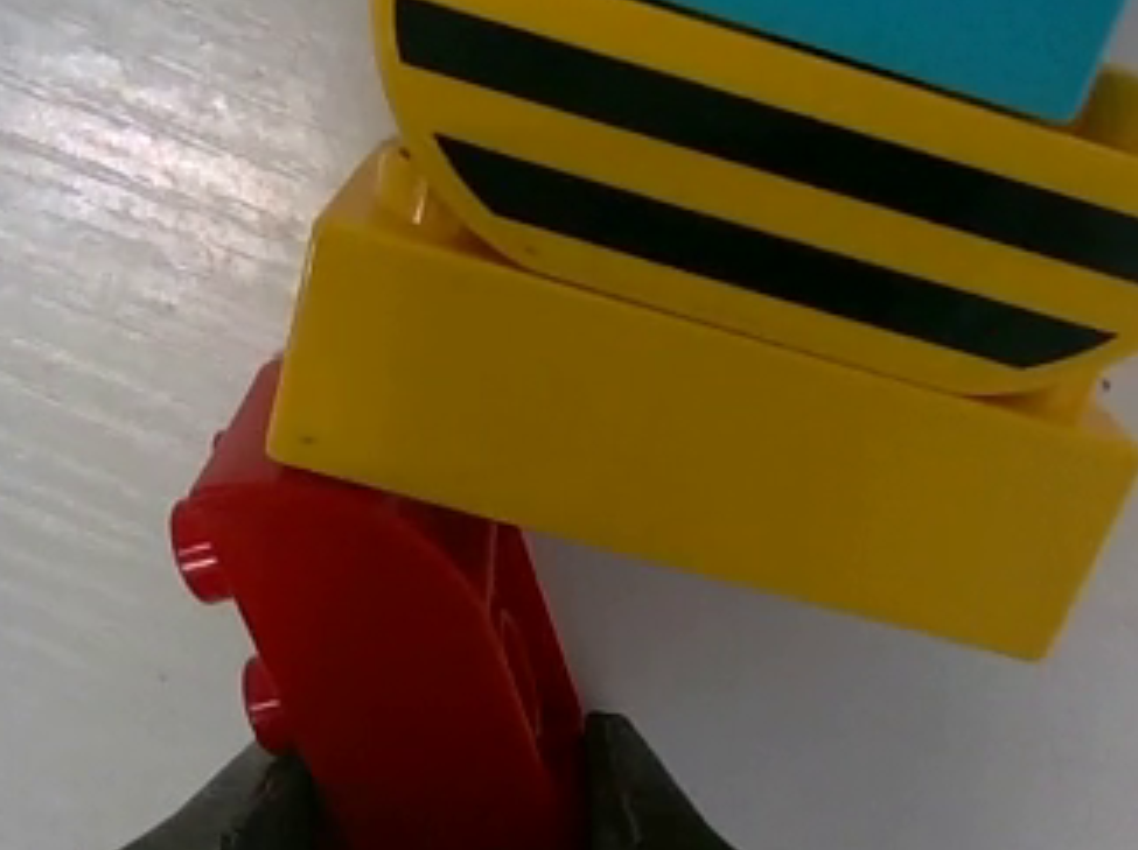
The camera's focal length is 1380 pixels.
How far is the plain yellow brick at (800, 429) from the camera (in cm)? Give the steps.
Real size ≈ 6.3 cm
Endpoints: (300, 295), (1118, 514)
Size in the image = √((1118 − 300)² + (514 − 295)²) = 847 px
Distance = focal length × real size ÷ size in the image = 1380 × 6.3 ÷ 847 = 10.3 cm
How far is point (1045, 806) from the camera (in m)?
0.154
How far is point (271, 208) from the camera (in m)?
0.126
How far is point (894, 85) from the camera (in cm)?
9.0
